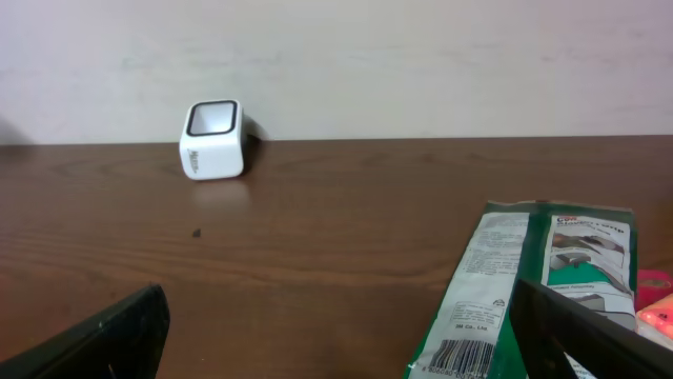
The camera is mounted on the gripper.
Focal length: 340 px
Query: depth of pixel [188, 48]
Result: The camera is 0.563 m from pixel [188, 48].
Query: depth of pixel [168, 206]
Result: The camera is 0.455 m from pixel [168, 206].
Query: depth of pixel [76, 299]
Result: The camera is 0.323 m from pixel [76, 299].
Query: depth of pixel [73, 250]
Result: The camera is 0.387 m from pixel [73, 250].
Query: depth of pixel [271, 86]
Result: The camera is 0.585 m from pixel [271, 86].
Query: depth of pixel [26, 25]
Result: The camera is 0.565 m from pixel [26, 25].
